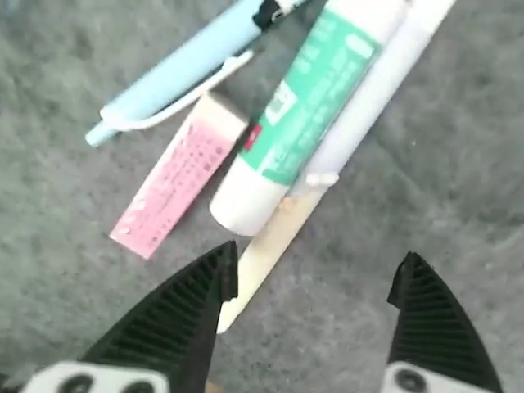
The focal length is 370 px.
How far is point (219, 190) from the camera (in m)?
0.127
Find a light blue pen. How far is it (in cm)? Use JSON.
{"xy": [181, 78], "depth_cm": 11.8}
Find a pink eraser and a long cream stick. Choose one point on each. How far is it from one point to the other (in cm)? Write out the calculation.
Pink eraser: at (176, 184), depth ≈ 12.1 cm
Long cream stick: at (385, 74), depth ≈ 11.1 cm
Gap in the image plane ≈ 7.3 cm
Depth gap = 12.1 − 11.1 = 1.0 cm
Distance = √(gap in the image plane² + depth gap²) = √(7.3² + 1.0²) = 7.4 cm
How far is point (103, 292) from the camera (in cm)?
15.5
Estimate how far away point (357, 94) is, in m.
0.113
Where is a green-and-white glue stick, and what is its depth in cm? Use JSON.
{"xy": [299, 115], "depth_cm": 11.0}
